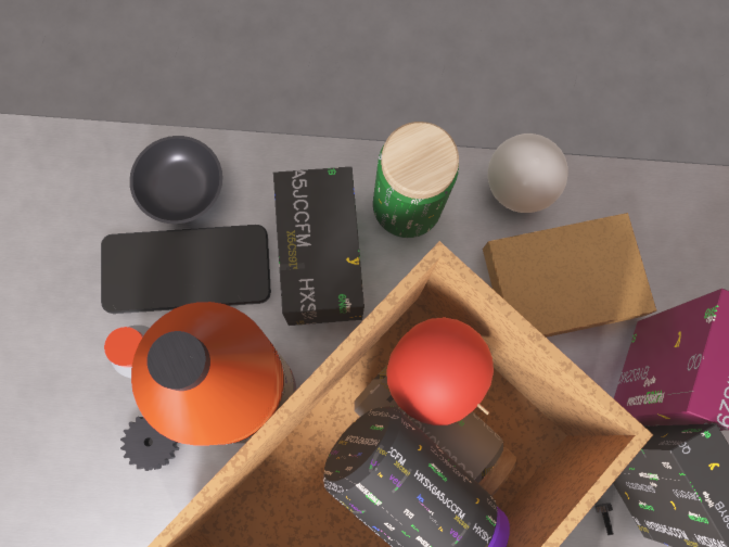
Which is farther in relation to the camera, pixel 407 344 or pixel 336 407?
pixel 336 407

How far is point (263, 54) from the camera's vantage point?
1561mm

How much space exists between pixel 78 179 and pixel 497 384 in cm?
44.1

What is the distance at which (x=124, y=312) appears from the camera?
2.319ft

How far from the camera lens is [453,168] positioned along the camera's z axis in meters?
0.611

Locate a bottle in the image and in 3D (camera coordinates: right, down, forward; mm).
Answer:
(208,376), at (-84, 55, 415)

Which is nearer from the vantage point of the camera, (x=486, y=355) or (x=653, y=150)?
(x=486, y=355)

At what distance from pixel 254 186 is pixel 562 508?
1.319 ft

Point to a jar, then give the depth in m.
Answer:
(414, 178), 0.608 m

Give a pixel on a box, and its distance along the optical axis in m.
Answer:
(694, 492), 0.529 m

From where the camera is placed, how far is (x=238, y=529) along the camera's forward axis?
674 mm

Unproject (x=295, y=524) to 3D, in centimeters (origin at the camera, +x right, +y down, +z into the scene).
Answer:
(-6.0, 22.0, 67.6)

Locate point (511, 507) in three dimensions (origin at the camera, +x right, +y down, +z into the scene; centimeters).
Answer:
(12.6, 20.1, 66.5)

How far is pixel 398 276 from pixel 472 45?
98.9cm

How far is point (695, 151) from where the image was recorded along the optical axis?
1.543m

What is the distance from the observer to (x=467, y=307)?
613 mm

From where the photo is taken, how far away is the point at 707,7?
1.610 m

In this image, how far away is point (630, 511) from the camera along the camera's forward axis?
0.684 m

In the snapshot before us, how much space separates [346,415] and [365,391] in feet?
0.211
